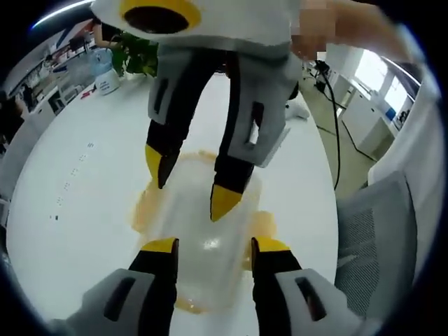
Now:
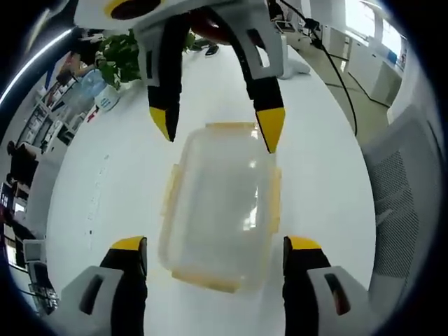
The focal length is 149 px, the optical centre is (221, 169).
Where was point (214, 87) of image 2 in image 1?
[214, 109]
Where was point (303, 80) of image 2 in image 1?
[299, 125]
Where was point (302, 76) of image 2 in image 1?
[300, 120]
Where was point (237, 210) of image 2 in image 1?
[211, 238]
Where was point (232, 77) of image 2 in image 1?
hidden
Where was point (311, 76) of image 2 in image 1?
[308, 122]
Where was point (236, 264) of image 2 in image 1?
[202, 287]
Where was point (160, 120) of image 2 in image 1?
moved
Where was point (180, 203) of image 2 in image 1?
[157, 218]
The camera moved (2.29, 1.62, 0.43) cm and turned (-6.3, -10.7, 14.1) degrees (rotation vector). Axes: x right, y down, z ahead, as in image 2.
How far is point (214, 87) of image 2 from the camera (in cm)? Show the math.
Same point in image 1: (214, 109)
Lens distortion: too large to triangulate
Depth ≈ 33.7 cm
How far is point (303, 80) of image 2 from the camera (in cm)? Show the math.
Same point in image 1: (299, 125)
Lens distortion: too large to triangulate
Depth ≈ 29.7 cm
